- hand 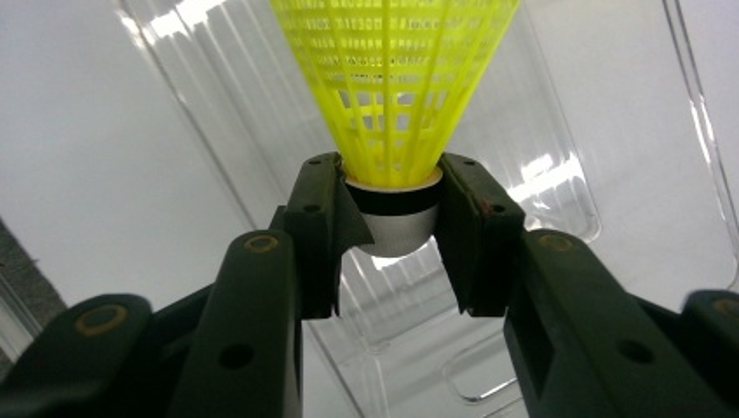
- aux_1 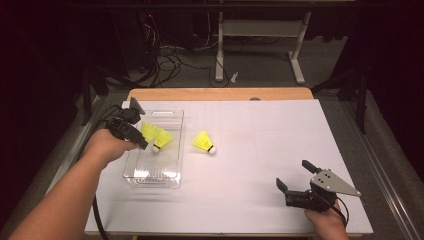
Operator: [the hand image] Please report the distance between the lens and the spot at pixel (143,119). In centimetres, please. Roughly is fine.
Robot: around 18 cm
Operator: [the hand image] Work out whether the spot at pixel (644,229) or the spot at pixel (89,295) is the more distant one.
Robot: the spot at pixel (644,229)
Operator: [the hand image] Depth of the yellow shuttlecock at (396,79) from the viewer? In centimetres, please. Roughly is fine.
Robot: around 7 cm
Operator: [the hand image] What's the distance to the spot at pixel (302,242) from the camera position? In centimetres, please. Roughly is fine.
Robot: around 8 cm
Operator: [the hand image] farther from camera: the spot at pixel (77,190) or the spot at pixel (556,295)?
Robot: the spot at pixel (77,190)
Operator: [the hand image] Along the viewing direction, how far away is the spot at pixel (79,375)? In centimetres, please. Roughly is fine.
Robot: around 5 cm
